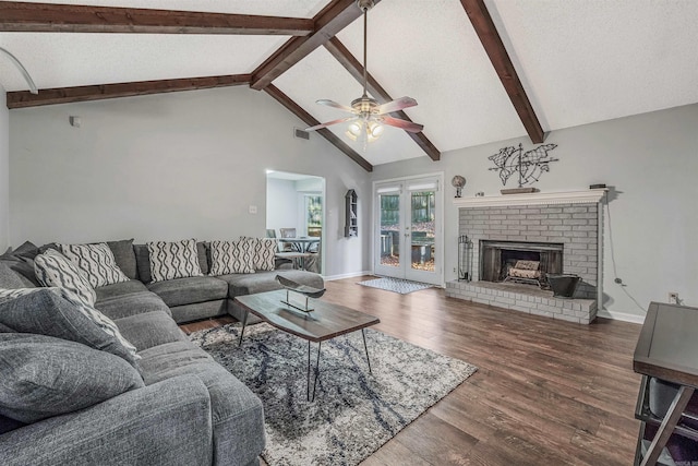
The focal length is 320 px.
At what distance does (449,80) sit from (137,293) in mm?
4375

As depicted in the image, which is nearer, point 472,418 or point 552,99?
point 472,418

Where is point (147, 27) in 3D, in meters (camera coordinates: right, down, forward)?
(-1.66, -1.69, 2.62)

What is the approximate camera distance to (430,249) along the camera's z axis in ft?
20.3

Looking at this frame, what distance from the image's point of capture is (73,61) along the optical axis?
3.04 m

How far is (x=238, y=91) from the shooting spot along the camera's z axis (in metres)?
5.11

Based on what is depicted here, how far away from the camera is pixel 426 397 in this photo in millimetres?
2162

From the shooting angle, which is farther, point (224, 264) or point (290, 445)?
point (224, 264)

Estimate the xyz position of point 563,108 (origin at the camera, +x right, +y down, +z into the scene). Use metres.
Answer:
(2.74, -1.59, 4.07)

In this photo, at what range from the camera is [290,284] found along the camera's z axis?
2.64m

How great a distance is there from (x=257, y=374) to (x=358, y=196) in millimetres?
4998

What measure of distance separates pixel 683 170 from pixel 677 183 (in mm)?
147

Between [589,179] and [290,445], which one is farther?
[589,179]

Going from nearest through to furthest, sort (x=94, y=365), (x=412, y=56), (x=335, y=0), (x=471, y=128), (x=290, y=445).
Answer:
(x=94, y=365), (x=290, y=445), (x=335, y=0), (x=412, y=56), (x=471, y=128)

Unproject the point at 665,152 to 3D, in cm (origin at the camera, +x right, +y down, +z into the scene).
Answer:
(364, -93, 366)

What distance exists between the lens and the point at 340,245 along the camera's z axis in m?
6.76

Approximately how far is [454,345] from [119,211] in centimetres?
441

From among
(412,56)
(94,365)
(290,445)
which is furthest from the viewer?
(412,56)

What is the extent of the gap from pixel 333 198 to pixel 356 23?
3364mm

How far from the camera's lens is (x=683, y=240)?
3566 mm

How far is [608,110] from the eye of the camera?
3.89m

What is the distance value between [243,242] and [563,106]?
4.65m

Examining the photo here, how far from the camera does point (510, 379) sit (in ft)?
7.99
